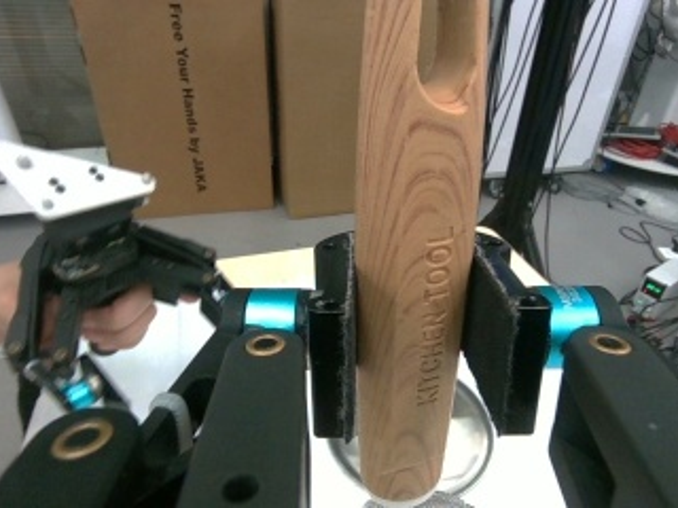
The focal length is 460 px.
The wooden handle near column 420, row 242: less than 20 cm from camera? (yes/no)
Yes.
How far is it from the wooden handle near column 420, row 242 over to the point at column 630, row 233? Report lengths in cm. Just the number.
237.0
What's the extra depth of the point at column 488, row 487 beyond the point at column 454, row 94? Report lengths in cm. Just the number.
28.5
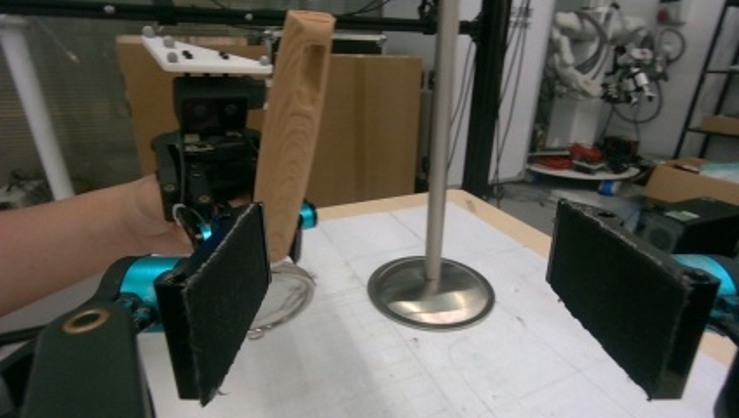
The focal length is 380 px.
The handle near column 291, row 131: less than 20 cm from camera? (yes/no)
Yes.
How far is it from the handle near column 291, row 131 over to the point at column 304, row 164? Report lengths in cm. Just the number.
1.6
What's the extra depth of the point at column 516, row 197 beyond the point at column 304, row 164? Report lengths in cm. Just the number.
245.5
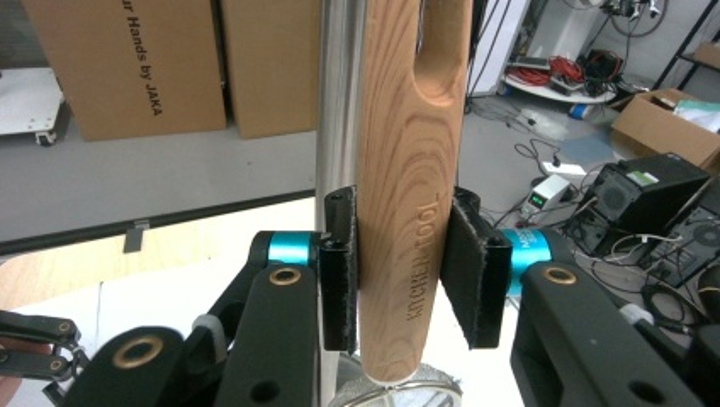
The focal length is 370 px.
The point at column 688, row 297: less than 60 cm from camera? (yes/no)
No.
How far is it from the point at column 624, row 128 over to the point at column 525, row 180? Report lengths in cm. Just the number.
88.3
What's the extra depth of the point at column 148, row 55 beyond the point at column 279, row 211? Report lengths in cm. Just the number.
90.0
